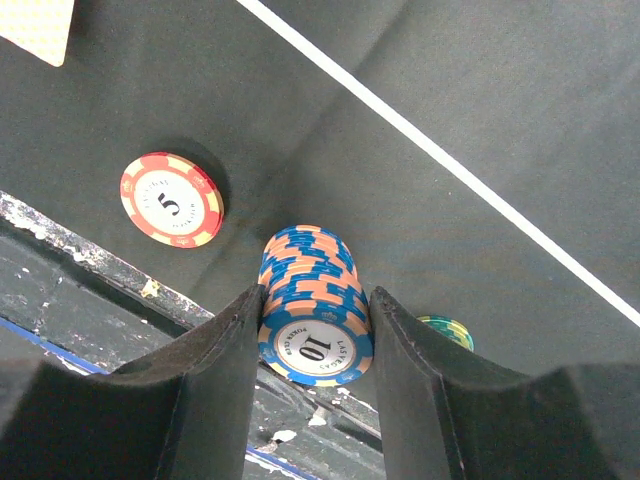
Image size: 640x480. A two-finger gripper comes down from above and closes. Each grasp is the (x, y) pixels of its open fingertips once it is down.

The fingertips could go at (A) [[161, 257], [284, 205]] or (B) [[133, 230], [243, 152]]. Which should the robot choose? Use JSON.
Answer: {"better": "B", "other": "slips"}

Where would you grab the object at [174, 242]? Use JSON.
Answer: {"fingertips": [[115, 136], [239, 243]]}

